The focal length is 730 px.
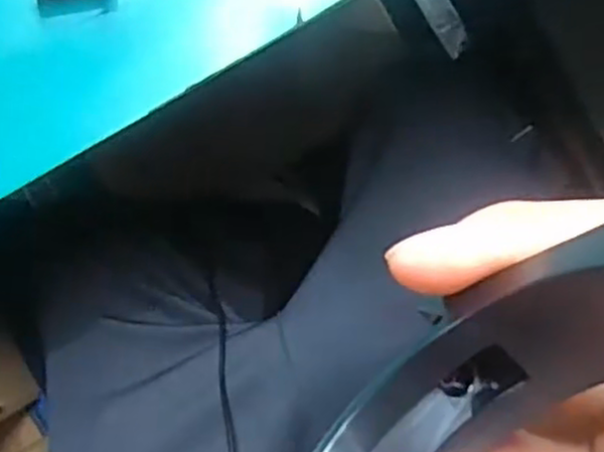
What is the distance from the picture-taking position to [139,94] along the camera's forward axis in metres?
0.399

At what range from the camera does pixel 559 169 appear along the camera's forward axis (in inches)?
38.07

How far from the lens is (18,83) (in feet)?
1.313

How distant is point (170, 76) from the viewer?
1.307 ft

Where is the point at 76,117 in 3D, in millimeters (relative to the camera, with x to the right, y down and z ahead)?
(-129, -62, 401)

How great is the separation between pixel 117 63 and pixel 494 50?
26.49 inches

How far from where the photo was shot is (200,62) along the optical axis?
15.68 inches

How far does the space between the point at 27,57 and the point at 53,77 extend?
0.019 metres

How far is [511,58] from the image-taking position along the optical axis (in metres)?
0.952

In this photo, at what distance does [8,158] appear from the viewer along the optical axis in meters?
0.400

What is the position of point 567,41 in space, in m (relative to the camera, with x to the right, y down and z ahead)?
(0.313, -0.222, 0.909)

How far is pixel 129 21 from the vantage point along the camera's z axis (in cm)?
39.7

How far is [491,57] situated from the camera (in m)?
0.964

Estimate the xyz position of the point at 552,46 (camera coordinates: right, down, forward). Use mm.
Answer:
(299, -218, 917)
